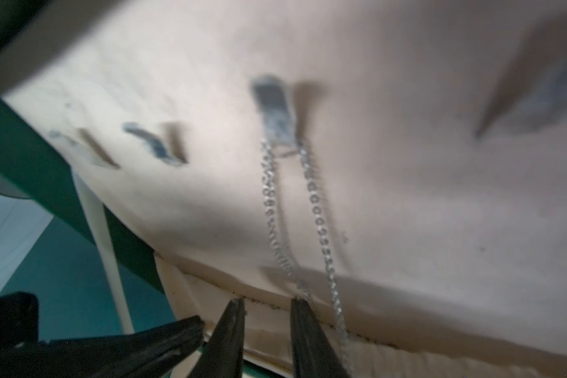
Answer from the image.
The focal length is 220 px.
How far would the fingers have to move in a straight line to touch the small metal hooks located at <273, 109>? Reply in plain English.
Distance is 80 mm.
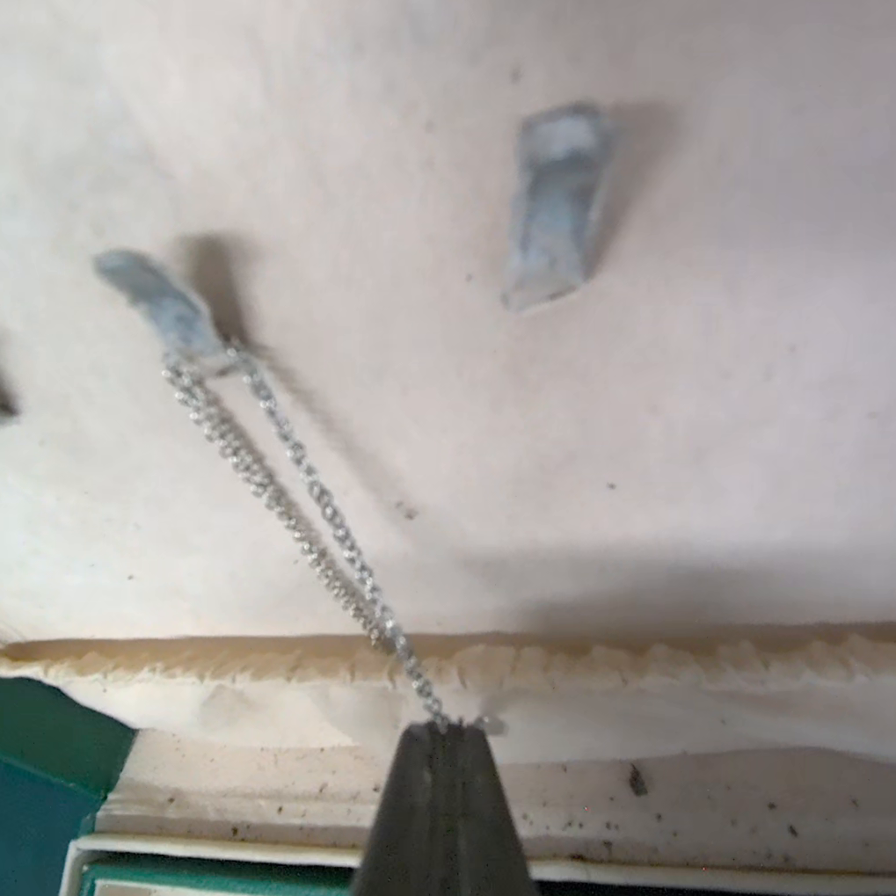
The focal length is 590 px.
How far would the fingers have to move in a straight line to touch the lid hook located at <163, 303>? Reply in plain English.
Distance is 76 mm.
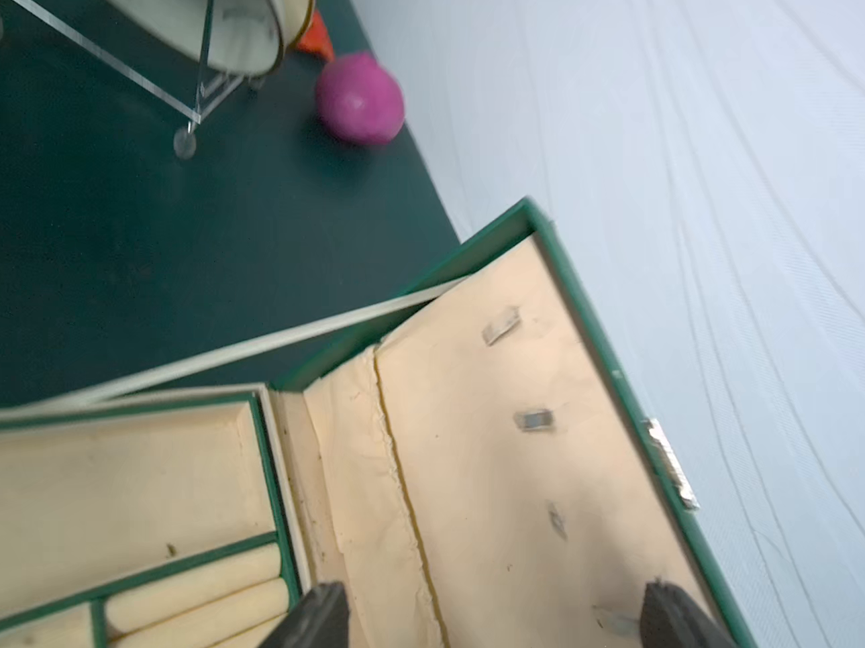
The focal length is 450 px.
How far would the fingers have to move in a straight line to touch the pink ball? Reply in plain English.
Distance is 443 mm.
